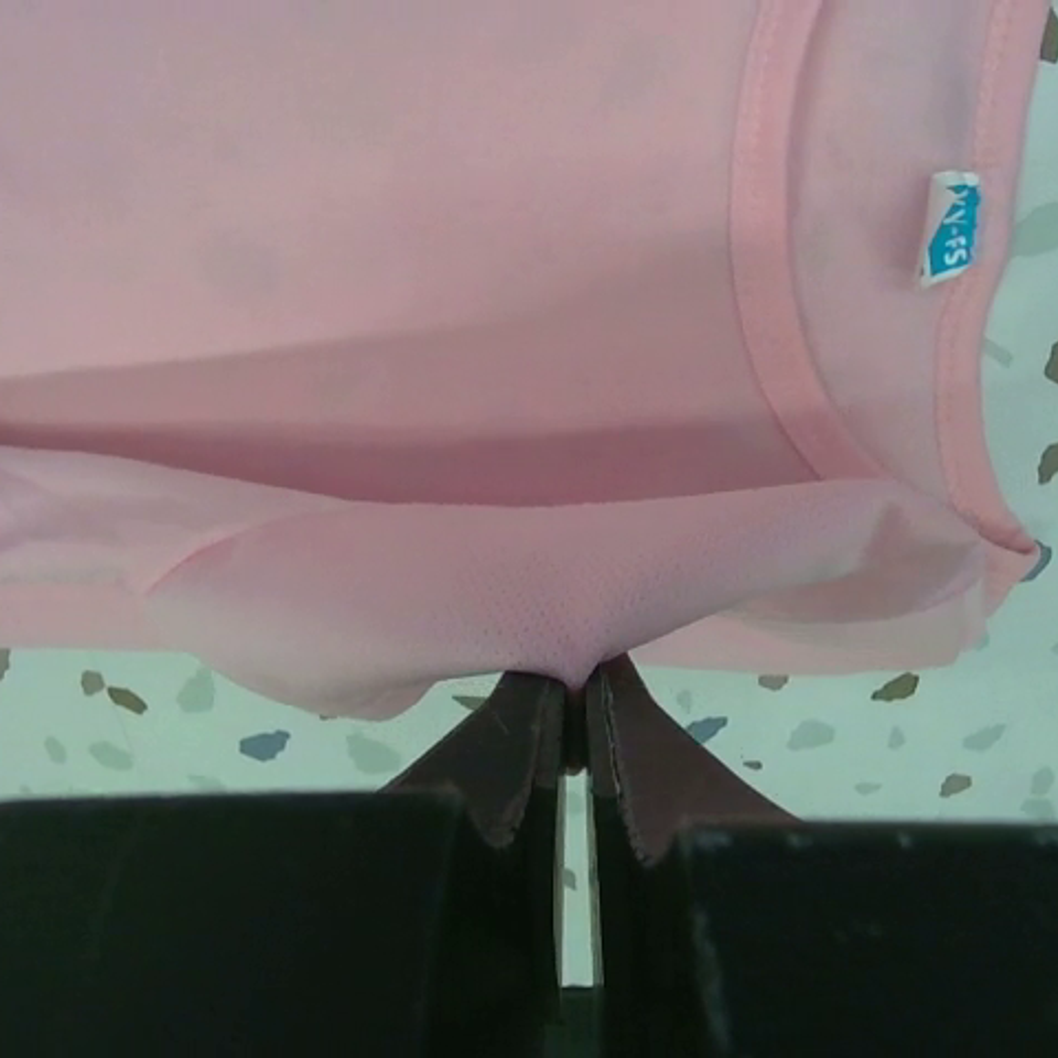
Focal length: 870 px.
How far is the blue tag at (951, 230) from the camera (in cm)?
20.3
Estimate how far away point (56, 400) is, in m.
0.244
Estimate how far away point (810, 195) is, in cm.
21.2
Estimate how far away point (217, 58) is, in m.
0.206
